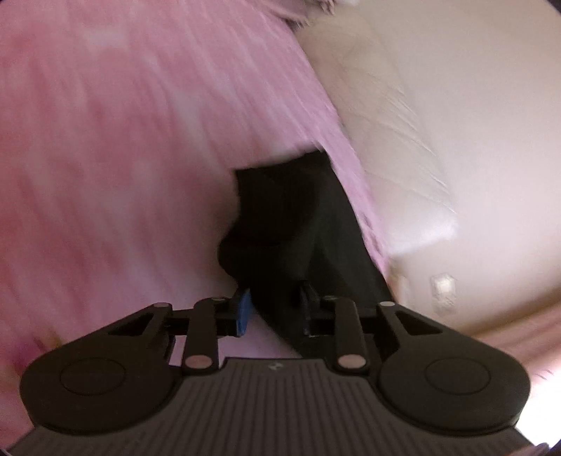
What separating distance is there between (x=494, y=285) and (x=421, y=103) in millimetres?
815

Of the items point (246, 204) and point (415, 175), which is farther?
point (415, 175)

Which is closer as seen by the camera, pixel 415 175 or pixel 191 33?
pixel 191 33

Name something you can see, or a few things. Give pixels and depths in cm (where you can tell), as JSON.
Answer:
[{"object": "pink rose-patterned blanket", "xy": [123, 158], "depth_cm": 15.7}, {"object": "wall socket", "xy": [444, 284], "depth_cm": 89.7}, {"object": "black garment", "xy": [298, 218]}]

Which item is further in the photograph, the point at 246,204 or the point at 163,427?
the point at 246,204

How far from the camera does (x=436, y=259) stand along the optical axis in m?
0.909

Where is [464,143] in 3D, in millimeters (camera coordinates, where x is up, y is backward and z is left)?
(308, -775, -710)

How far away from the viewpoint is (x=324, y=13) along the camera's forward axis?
0.675m

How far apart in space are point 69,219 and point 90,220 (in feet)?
0.047

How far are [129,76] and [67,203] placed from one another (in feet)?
0.423

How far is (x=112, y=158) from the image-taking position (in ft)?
0.489

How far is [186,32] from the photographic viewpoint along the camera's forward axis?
25.4 cm

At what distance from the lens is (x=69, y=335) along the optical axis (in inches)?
3.72

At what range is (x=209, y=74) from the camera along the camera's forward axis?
0.274 m

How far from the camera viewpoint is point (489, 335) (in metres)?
0.680

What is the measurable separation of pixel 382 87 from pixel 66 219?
0.855 meters

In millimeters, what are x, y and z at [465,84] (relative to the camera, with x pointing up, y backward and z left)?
(545, -713, -727)

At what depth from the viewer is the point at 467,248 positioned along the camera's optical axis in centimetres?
85.2
